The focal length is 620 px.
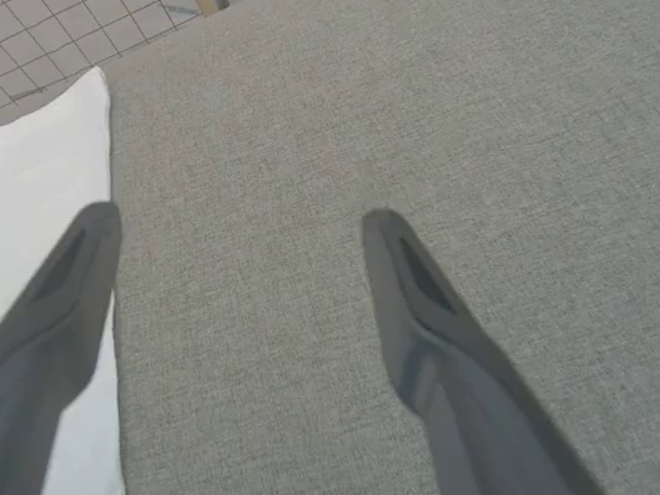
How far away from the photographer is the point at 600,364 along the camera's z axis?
0.209 m

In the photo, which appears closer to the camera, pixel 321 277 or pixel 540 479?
pixel 540 479

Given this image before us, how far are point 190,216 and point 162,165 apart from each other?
0.142ft

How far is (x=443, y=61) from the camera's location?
0.297 m

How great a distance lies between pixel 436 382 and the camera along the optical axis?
0.083 m

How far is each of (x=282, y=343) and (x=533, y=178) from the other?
0.114 meters

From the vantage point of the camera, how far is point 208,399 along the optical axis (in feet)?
0.752

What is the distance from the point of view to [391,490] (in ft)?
0.665

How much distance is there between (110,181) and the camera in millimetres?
308

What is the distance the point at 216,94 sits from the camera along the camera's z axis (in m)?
0.329

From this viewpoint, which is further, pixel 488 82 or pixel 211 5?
pixel 211 5

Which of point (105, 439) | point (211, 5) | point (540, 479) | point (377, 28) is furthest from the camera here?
point (211, 5)

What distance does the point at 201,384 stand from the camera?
0.765 feet

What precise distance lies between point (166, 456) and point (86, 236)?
15.0cm

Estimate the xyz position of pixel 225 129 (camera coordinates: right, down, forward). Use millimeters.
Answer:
(-53, -60, 308)

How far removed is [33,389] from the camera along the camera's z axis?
0.239ft

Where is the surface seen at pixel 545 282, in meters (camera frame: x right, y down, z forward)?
(0.072, 0.011, 0.227)

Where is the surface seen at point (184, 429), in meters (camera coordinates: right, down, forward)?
(-0.052, 0.066, 0.226)

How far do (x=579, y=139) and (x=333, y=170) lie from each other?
96 mm

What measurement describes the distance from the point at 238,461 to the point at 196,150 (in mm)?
154

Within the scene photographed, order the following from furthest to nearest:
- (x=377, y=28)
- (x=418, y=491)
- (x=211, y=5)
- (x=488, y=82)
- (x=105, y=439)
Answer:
(x=211, y=5), (x=377, y=28), (x=488, y=82), (x=105, y=439), (x=418, y=491)

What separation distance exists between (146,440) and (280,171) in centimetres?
12.6

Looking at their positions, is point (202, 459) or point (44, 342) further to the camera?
point (202, 459)
